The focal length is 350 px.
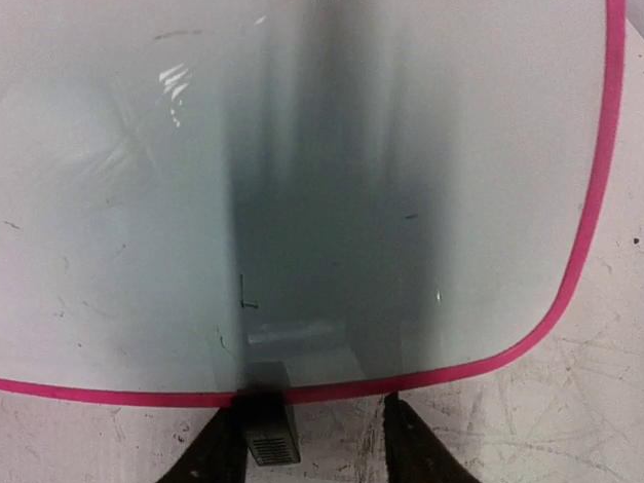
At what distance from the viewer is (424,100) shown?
0.202 ft

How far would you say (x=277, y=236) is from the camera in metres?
0.072

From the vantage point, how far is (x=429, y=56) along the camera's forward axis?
57 mm

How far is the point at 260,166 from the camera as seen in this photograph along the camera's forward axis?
0.065 m

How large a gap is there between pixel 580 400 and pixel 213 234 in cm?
15.0

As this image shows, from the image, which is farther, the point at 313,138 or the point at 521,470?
the point at 521,470

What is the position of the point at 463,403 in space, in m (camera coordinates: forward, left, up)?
(0.111, -0.051, -0.058)

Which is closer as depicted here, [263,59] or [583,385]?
[263,59]

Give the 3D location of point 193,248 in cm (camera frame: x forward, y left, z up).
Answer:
(7.0, 2.7, -0.1)

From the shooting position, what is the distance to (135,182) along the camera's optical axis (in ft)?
0.208

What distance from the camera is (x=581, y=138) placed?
6.7cm

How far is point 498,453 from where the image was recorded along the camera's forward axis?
0.337 feet

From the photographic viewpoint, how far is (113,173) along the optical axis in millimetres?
62

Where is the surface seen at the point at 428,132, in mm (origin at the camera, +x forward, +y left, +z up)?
(65, -21, 21)

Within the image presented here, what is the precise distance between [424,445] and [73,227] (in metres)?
0.094

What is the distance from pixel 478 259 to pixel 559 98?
0.043m

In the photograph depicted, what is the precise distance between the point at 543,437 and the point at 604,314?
0.063m

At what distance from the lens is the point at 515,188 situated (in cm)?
7.3

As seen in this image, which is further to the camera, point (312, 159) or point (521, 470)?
point (521, 470)

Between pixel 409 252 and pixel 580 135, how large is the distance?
0.052 metres

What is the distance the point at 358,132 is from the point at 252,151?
0.067 ft
